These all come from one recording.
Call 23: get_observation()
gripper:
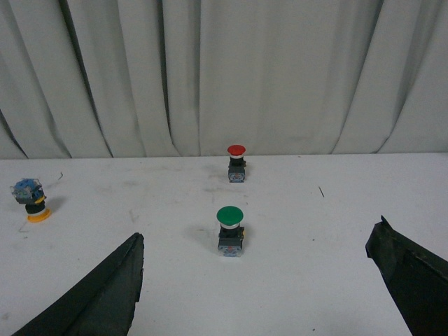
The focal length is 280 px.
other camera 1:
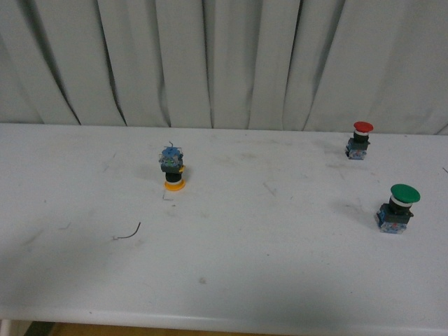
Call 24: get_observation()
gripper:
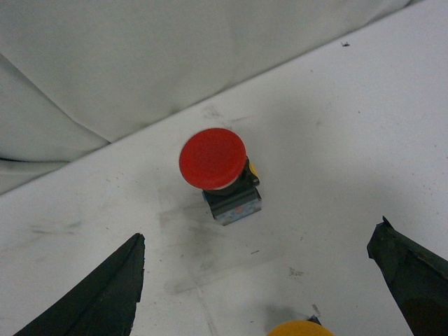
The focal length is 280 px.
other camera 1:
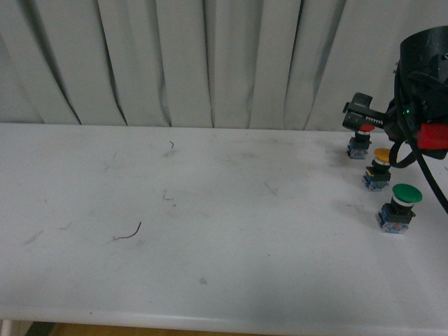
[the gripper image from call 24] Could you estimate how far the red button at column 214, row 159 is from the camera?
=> 15.4 cm
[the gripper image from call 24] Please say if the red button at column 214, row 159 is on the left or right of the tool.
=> left
